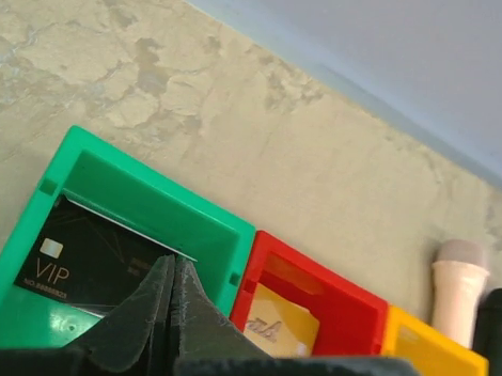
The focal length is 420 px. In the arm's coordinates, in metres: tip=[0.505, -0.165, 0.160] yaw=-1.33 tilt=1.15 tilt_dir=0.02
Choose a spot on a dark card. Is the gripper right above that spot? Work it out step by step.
Dark card: pixel (85, 263)
Where the gripper would land: (96, 284)
Offset right in the image ~ -0.008 m
Offset up in the image ~ 0.012 m
Image right, in the arm's axes = (cos(yaw), sin(yaw)) = (cos(-1.33), sin(-1.33)) = (0.238, -0.971)
Image up, in the arm's axes = (-sin(yaw), cos(yaw)) = (0.971, 0.238)
Move = offset right * image right + offset up * image up = -0.008 * (0.238, -0.971) + 0.012 * (0.971, 0.238) = (0.010, 0.011) m
Target = tip + move = (0.505, -0.165) + (0.010, 0.011) = (0.515, -0.154) m
Length of the move = sqrt(0.010**2 + 0.011**2) = 0.015 m
Lined up (within 0.02 m)? 0.015 < 0.02, so yes
